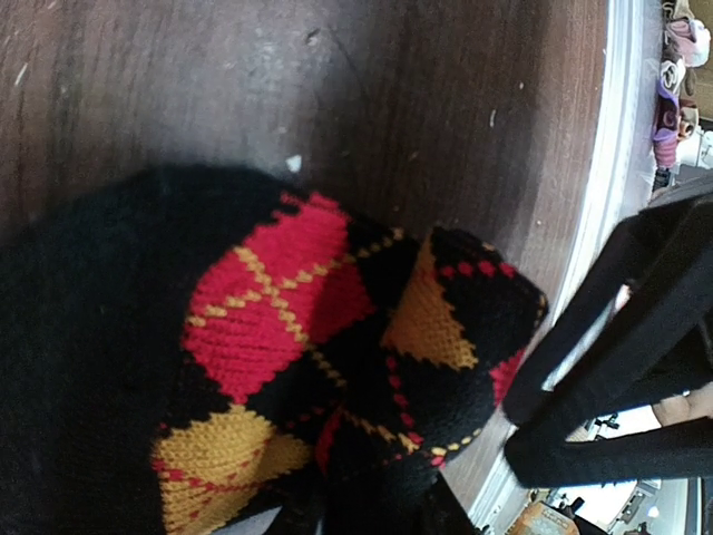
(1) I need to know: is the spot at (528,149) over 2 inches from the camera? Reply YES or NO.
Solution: YES
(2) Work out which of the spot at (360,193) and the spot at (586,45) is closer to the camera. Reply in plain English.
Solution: The spot at (360,193) is closer.
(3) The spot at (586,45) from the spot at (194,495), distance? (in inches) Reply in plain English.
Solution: approx 9.2 inches
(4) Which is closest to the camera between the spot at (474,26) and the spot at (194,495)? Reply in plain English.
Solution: The spot at (194,495) is nearer.
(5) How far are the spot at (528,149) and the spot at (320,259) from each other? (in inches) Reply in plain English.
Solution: Straight line: 3.9 inches.
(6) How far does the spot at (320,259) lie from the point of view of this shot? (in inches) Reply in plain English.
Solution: It's roughly 2.6 inches from the lens.
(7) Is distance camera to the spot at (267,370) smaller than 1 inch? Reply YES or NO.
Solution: NO
